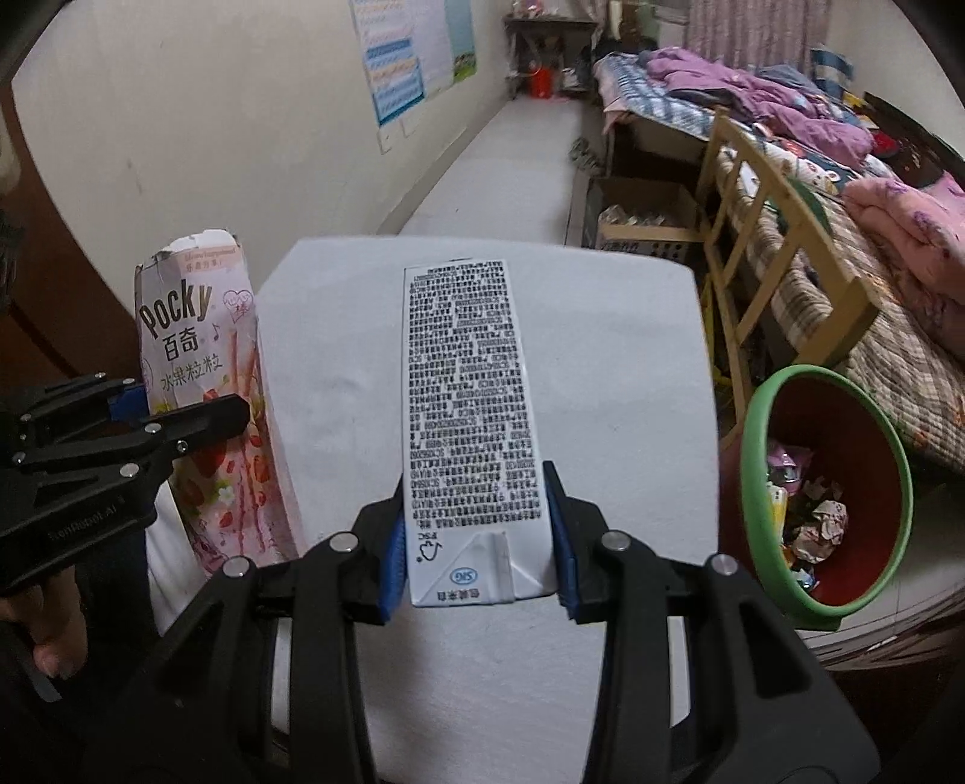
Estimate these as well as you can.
Measured from the camera, the white milk carton is 107 mm away.
The estimated width of the white milk carton is 36 mm.
